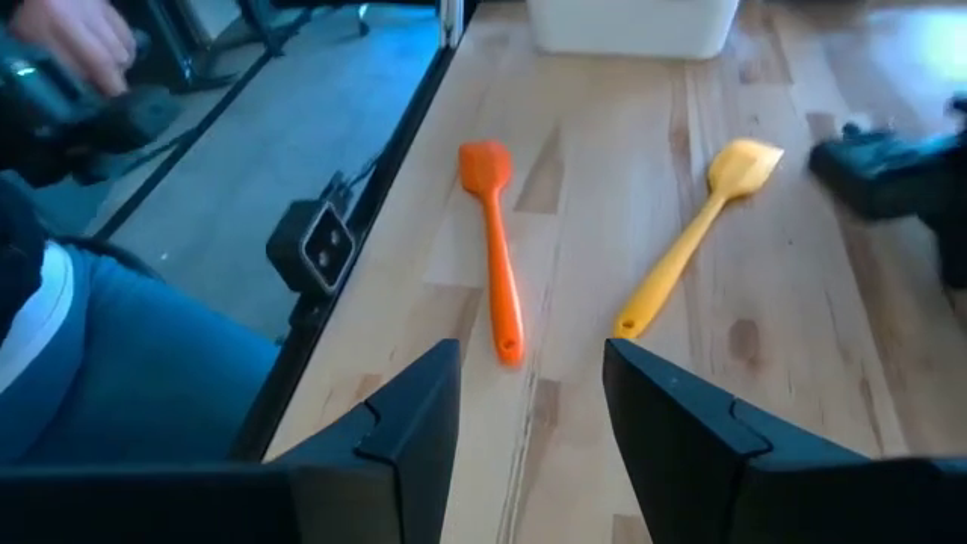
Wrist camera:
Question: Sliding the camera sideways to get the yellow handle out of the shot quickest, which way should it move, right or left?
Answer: Left.

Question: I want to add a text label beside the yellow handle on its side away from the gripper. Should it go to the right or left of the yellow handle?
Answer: Right.

